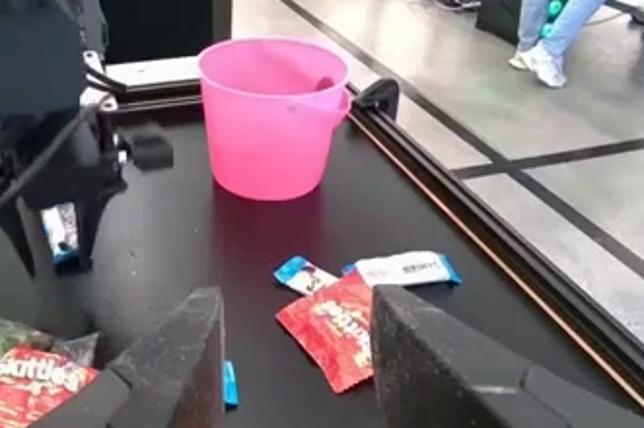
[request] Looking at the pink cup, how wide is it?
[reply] 12.9 cm
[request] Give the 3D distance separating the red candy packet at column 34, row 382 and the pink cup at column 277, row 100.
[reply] 29.4 cm
